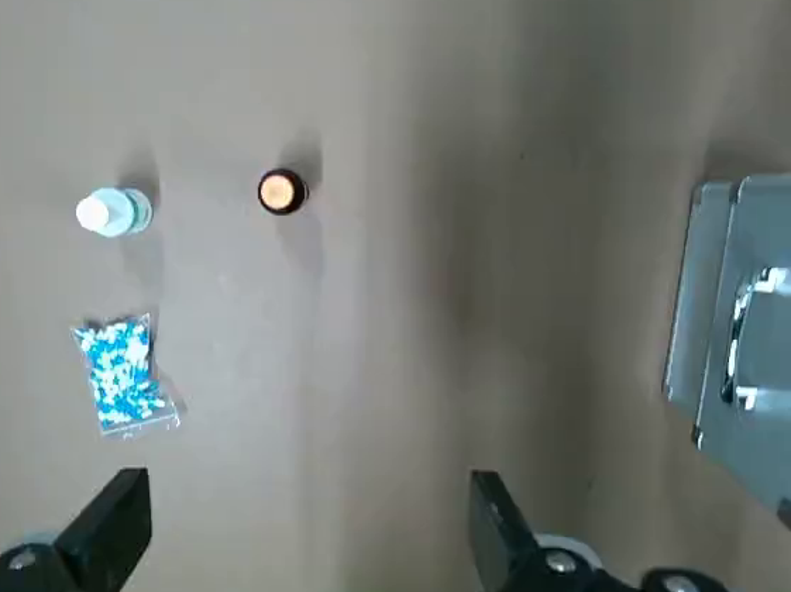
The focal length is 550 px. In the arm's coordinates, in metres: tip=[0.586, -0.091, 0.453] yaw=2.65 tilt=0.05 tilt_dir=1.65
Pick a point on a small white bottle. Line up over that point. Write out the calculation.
Small white bottle: at (112, 213)
Going straight down, the gripper lands at: (330, 278)
Offset right in the image ≈ -0.201 m
Offset up in the image ≈ 0.074 m
Image right, in the arm's axes = (cos(yaw), sin(yaw)) = (cos(2.65), sin(2.65)) = (-0.882, 0.472)
Image up, in the arm's axes = (-sin(yaw), cos(yaw)) = (-0.472, -0.882)
Move = offset right · image right + offset up · image up = -0.201 · (-0.882, 0.472) + 0.074 · (-0.472, -0.882) = (0.142, -0.160) m
Target = tip + move = (0.586, -0.091) + (0.142, -0.160) = (0.728, -0.251) m
Length of the move = √(0.142² + (-0.160)²) = 0.214 m
Lined up before moving (within 0.02 m)? 0.214 ≥ 0.02, so no
